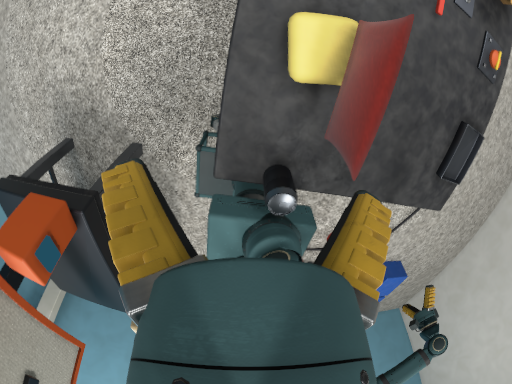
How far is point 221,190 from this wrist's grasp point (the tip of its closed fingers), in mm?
974

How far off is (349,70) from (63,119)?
6.496 ft

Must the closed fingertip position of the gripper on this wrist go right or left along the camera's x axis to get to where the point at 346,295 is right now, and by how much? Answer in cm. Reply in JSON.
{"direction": "right", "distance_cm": 2.5}

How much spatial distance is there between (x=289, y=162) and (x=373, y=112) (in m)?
0.32

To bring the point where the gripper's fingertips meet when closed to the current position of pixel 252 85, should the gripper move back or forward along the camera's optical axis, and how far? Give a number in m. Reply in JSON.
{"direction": "forward", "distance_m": 0.339}

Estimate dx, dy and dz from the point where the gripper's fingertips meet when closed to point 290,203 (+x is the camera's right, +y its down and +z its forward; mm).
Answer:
(82, 24, 384)

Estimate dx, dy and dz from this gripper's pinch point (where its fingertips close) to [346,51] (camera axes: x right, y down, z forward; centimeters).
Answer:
(18.6, -28.7, 23.6)

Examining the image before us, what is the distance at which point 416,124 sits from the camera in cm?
50.2

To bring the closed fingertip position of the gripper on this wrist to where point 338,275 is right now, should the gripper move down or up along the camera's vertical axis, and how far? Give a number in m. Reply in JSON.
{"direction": "down", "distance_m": 0.018}

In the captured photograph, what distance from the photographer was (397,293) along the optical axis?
10.462 feet

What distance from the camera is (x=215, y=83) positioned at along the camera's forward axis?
1.20m

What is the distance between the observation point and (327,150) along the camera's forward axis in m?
0.56

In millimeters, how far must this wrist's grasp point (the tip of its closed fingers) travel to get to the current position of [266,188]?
401

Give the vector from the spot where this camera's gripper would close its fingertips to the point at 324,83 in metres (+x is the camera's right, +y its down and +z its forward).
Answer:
(0.149, -0.234, 0.295)

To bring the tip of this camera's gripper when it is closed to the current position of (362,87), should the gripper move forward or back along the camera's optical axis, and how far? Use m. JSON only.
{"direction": "forward", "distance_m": 0.173}

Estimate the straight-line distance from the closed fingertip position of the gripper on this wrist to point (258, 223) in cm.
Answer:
44.9

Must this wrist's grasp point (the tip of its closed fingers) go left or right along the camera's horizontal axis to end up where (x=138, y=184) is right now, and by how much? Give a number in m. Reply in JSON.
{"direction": "left", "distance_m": 0.047}

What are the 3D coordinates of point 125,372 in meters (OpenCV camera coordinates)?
(-1.969, 2.723, 2.088)

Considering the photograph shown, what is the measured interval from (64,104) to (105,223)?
1115 millimetres

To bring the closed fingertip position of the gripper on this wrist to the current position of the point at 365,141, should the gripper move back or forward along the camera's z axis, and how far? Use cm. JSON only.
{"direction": "forward", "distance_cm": 18.4}
